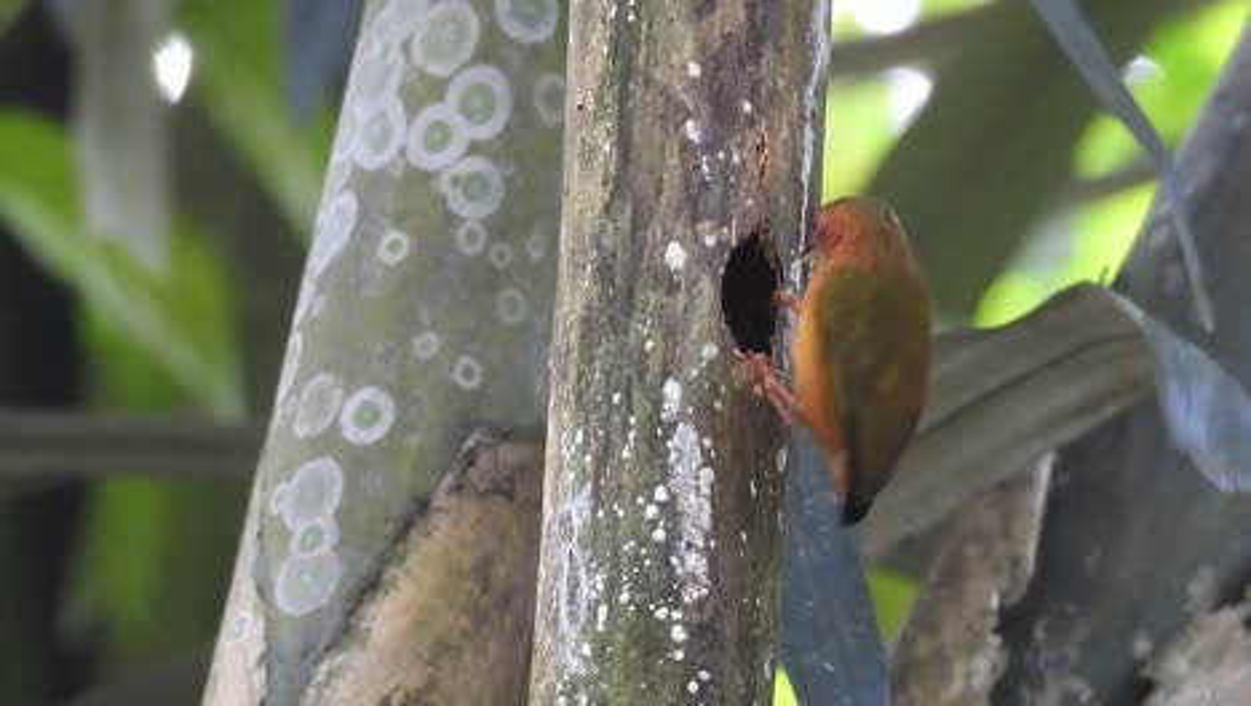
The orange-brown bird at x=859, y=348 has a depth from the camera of 88.9 cm.
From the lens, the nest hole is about 89.4 cm away.
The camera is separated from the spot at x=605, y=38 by 89.9 cm.
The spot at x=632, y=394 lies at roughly 85.8 cm from the camera.
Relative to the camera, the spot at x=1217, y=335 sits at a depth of 120.6 cm.
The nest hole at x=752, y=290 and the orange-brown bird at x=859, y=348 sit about 3.0 cm from each other.
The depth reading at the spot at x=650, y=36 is 89.4 cm.
